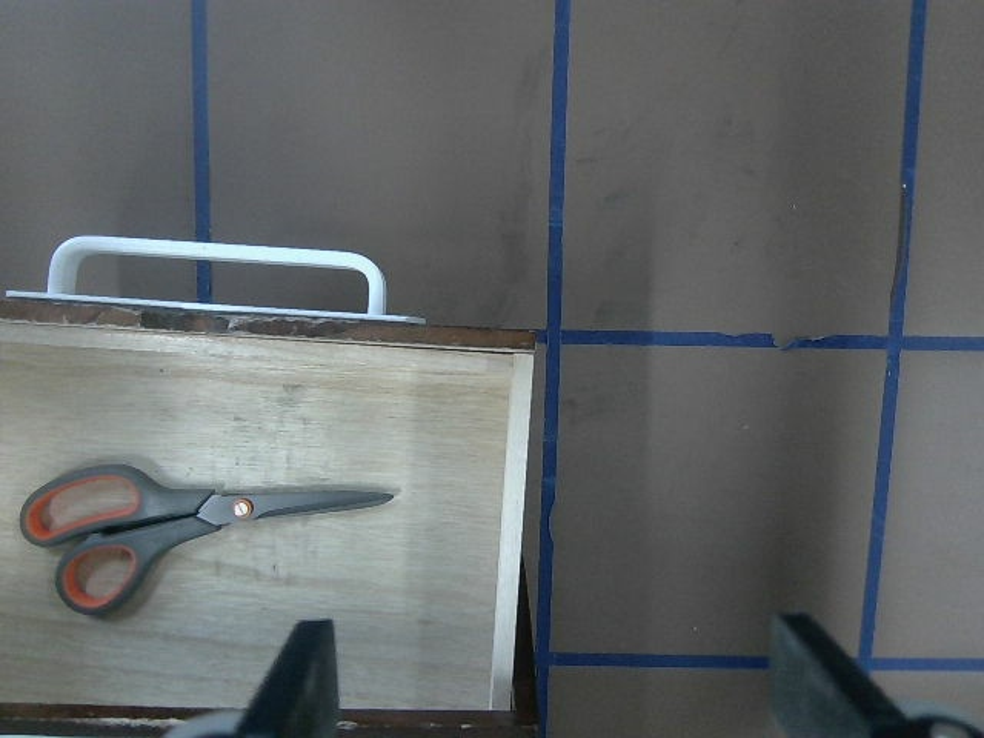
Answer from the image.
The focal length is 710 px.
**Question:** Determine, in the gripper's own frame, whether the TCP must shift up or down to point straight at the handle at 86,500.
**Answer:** In the tool frame, the vertical direction toward the handle at 86,500 is down.

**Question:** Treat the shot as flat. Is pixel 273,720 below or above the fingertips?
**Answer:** In the shot, pixel 273,720 is below the fingertips.

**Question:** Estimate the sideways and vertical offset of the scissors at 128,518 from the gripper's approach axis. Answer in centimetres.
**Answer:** Go 21.1 cm to the left and 4.3 cm down.

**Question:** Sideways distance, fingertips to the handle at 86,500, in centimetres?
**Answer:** 23.6 cm to the left or so.

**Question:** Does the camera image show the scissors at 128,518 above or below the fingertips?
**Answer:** The scissors at 128,518 appears above the fingertips in the camera image.

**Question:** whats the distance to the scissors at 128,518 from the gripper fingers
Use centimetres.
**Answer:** Distance is 31.0 cm.

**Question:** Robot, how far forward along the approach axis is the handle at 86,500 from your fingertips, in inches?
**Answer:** Around 8.9 in to go.

